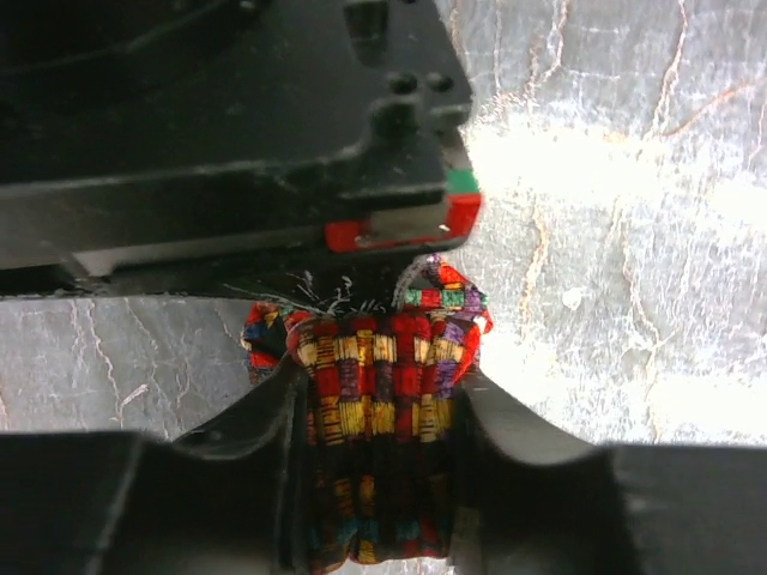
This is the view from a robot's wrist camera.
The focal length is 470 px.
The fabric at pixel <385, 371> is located 4.0 centimetres from the end effector's fingertips.
